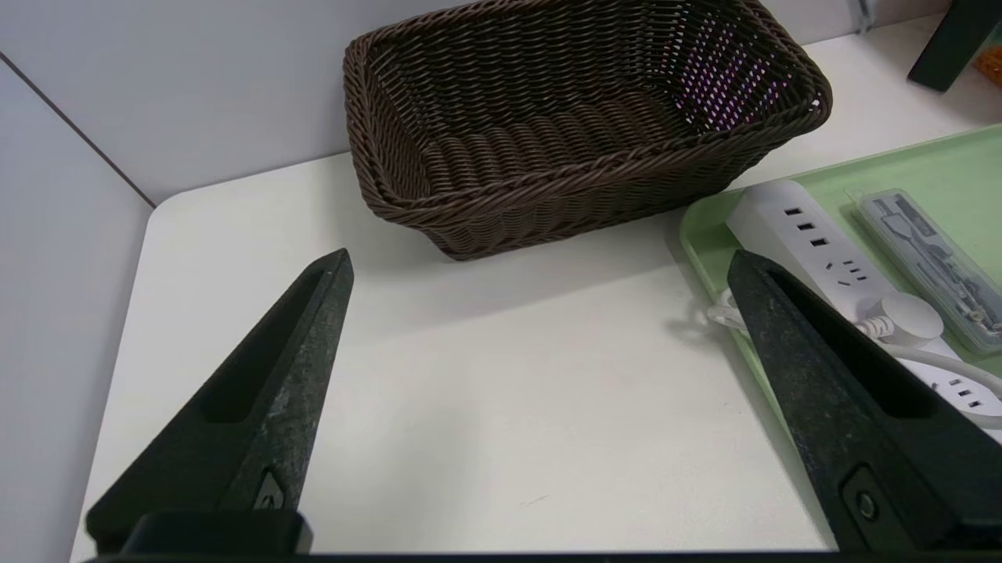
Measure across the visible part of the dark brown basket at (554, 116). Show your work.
Physical size ~ 29.7 cm
Edge pixels: (353, 158), (806, 55)
Size in the image = sqrt((806 - 353)**2 + (158 - 55)**2) = 465 px
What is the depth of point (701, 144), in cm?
29.2
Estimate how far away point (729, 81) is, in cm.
38.3
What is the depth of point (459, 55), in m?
0.406
